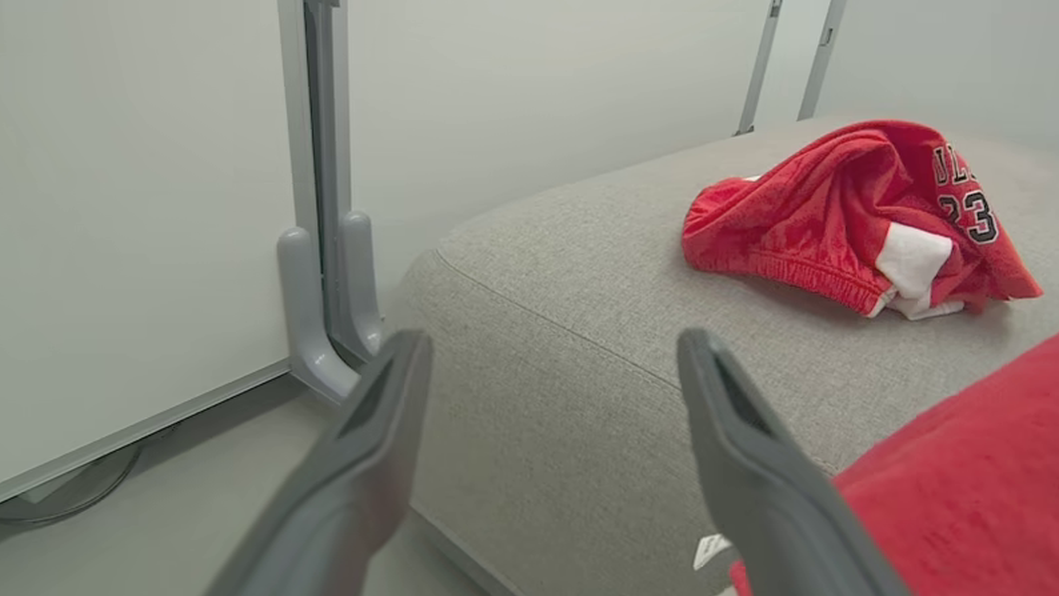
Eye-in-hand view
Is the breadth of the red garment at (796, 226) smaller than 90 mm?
no
